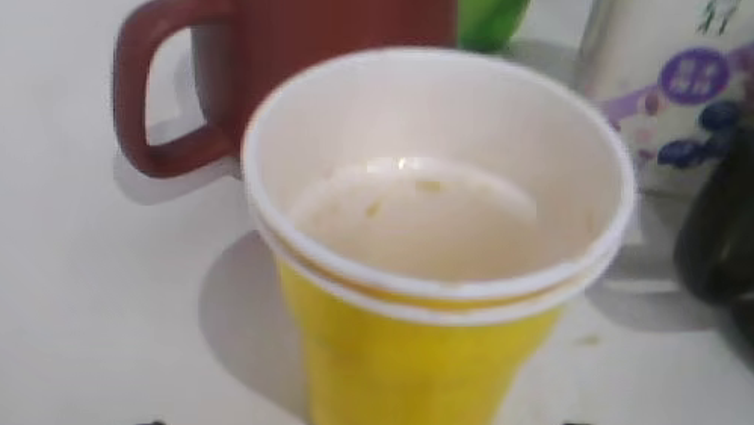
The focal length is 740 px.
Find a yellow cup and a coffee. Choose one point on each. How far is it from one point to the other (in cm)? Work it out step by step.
Yellow cup: at (414, 362), depth ≈ 13.4 cm
Coffee: at (438, 220), depth ≈ 17.0 cm
Difference across the image ≈ 3.0 cm
Depth difference = 17.0 - 13.4 = 3.6 cm
Distance = √(difference across the image² + depth difference²) = √(3.0² + 3.6²) = 4.7 cm
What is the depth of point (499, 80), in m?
0.16
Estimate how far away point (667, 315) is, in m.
0.22
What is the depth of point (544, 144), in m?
0.16
